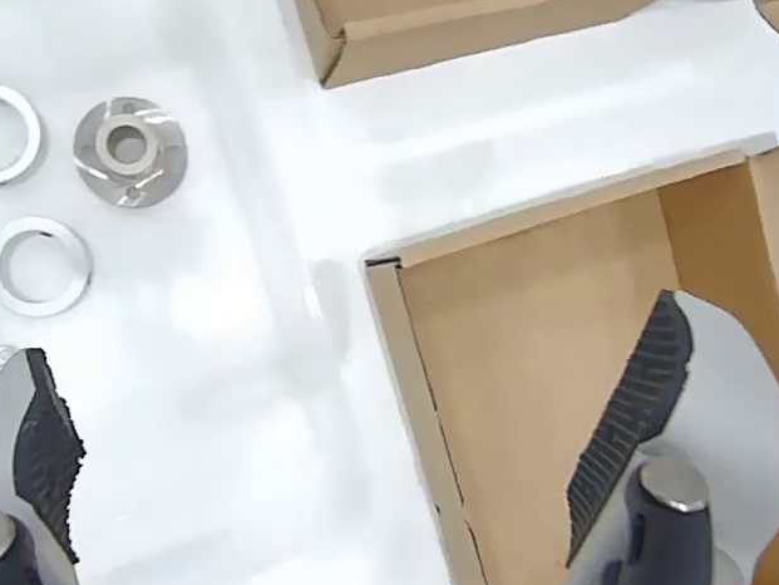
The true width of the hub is 0.058 m.
